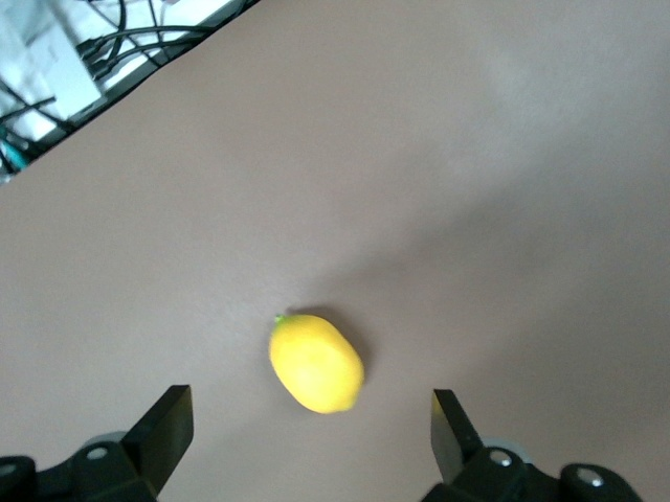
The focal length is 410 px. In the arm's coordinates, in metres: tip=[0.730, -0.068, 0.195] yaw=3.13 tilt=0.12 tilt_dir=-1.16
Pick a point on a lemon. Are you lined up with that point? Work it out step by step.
Lemon: at (317, 365)
Spot straight below the gripper: (335, 337)
Offset right in the picture ≈ -0.014 m
Offset up in the picture ≈ -0.019 m
Picture right, in the arm's axes = (cos(yaw), sin(yaw)) = (cos(3.13), sin(3.13)) = (-1.000, 0.012)
Picture up, in the arm's axes = (-sin(yaw), cos(yaw)) = (-0.012, -1.000)
Move = offset right × picture right + offset up × picture up = -0.014 × (-1.000, 0.012) + (-0.019) × (-0.012, -1.000) = (0.014, 0.019) m
Goal = tip + move = (0.730, -0.068) + (0.014, 0.019) = (0.744, -0.049) m
Distance to move = √(0.014² + 0.019²) = 0.024 m
Lined up (within 0.02 m)? 0.024 ≥ 0.02, so no
